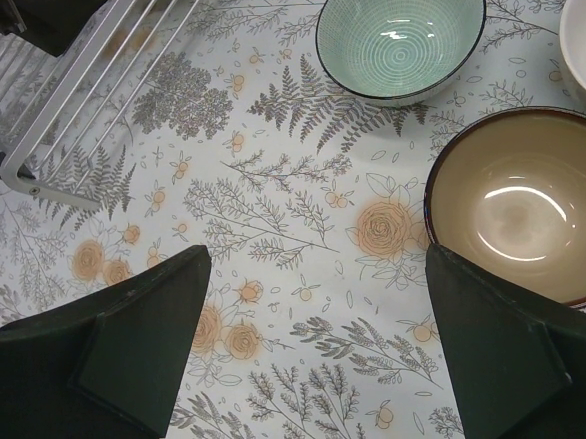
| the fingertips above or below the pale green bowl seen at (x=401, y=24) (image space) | below |
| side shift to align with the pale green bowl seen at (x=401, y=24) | right 6.3 centimetres |
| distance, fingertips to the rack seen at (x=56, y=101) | 28.4 centimetres |
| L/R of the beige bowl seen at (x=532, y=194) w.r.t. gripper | right |
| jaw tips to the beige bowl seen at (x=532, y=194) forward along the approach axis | 8.4 centimetres |
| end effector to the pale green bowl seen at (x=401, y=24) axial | 21.7 centimetres |
